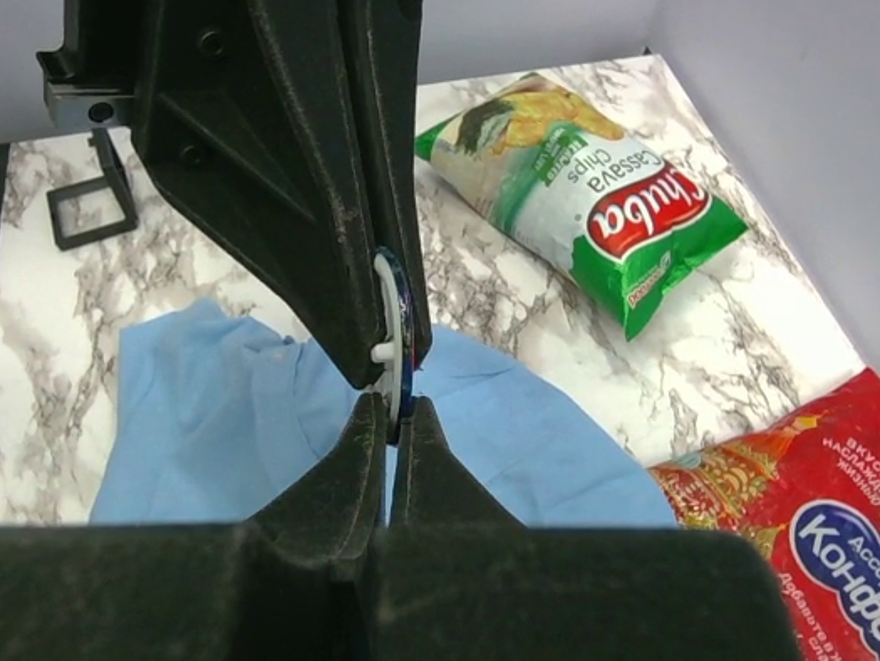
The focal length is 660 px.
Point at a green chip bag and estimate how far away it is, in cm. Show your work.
Position in the image: (589, 205)
Edges: (479, 104), (685, 277)
Size in pixels = √((685 − 479)² + (277 − 104)²) = 269 px
Actual size ≈ 23.0 cm
Distance from the camera = focal length × actual size ÷ size in pixels = 660 × 23.0 ÷ 269 = 56.4 cm
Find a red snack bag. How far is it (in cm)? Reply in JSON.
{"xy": [840, 541], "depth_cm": 42.5}
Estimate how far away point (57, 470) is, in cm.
48.1
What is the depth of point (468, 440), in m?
0.380
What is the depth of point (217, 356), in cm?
43.2
